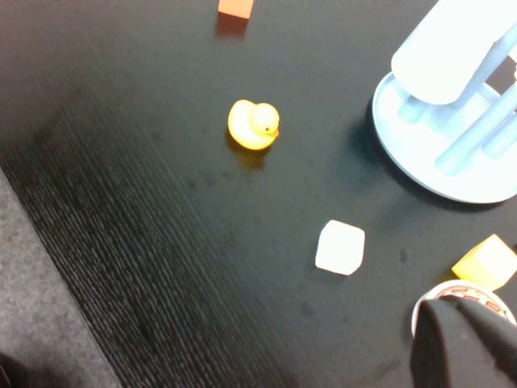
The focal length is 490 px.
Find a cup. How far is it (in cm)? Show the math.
Location: (448, 56)
Edges: (425, 16), (480, 60)
Span in pixels = √((480 − 425)² + (60 − 16)²) = 70 px
Real span ≈ 6.3 cm
Distance from the camera = focal length × real span ÷ span in pixels = 490 × 6.3 ÷ 70 = 44.1 cm
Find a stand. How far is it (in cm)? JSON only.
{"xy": [420, 162], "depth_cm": 50.9}
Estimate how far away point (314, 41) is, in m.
0.563
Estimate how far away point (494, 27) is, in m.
0.410
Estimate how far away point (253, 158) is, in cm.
46.7
